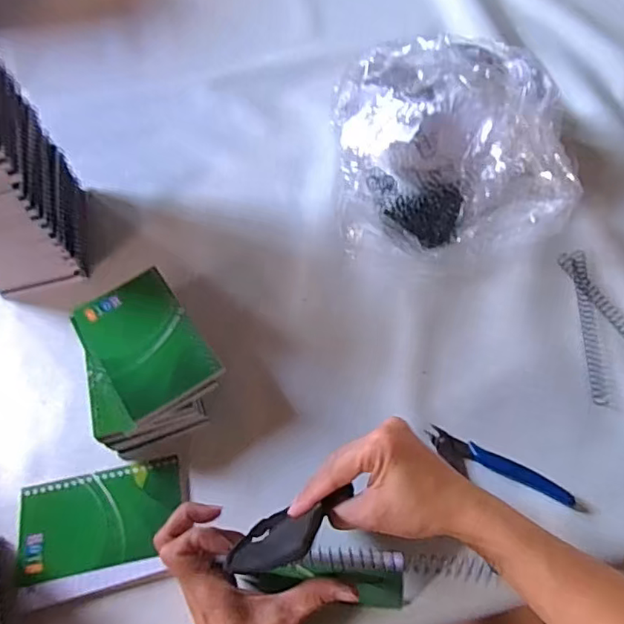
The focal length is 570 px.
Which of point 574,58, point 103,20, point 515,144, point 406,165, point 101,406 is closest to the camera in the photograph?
point 101,406

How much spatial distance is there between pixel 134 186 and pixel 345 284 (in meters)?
0.276

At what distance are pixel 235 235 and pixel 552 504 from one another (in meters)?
0.402

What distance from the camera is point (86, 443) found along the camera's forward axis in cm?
50.8

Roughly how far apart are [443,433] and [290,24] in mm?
606

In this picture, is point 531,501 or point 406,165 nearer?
point 531,501

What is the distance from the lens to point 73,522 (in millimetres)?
458

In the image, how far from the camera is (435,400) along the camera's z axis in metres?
0.480

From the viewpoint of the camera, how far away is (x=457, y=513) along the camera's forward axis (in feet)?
1.102

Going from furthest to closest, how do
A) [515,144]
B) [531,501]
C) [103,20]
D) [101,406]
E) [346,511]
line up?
[103,20] → [515,144] → [101,406] → [531,501] → [346,511]

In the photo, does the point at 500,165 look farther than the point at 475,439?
Yes

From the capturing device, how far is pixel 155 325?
0.491 meters

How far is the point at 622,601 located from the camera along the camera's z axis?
29.7 centimetres

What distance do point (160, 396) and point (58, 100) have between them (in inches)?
18.30

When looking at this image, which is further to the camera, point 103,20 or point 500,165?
point 103,20

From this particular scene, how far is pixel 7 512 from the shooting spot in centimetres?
47.1

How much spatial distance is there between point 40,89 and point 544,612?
0.780m

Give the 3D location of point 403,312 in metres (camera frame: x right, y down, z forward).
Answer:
(0.088, 0.002, 0.531)

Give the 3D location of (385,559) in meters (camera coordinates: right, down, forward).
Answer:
(0.046, 0.156, 0.337)

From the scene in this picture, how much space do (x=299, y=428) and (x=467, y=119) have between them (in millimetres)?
331

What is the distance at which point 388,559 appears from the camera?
0.337 meters

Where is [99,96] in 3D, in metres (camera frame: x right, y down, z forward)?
(-0.253, -0.256, 0.749)

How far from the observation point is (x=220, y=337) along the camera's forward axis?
538 millimetres
